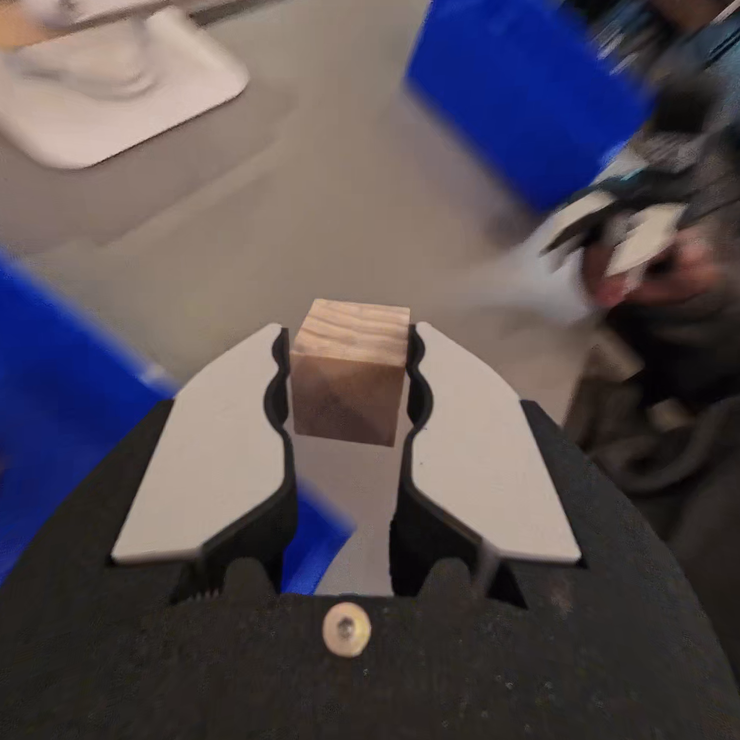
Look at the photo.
Of the wooden cube at x=348, y=387 and the surface at x=533, y=429, the shallower in depth is the surface at x=533, y=429.
The distance from the camera to the surface at x=175, y=484 is 0.071 metres.
Between the surface at x=533, y=429 and the wooden cube at x=348, y=387, the distance is 0.062 metres.
The Euclidean distance from the surface at x=143, y=185 to the surface at x=406, y=446 measures 0.367 metres.
The surface at x=266, y=548 and the surface at x=175, y=484 are 0.020 metres apart.
For the surface at x=406, y=446 versus the surface at x=697, y=533, closer to the camera is the surface at x=406, y=446.
